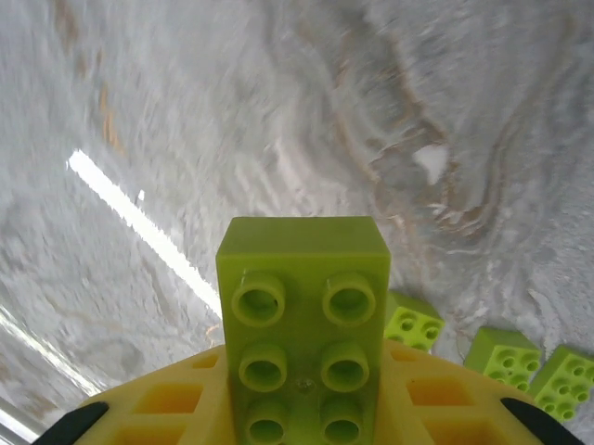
### Depth estimate for the spot at (x=381, y=134), please. In centimeters, please. Round it.
19 cm

### is the camera less than 10 cm away from the spot at (x=490, y=18)
nope

### Which has the larger depth value, the spot at (x=259, y=373) or the spot at (x=522, y=46)?
the spot at (x=522, y=46)

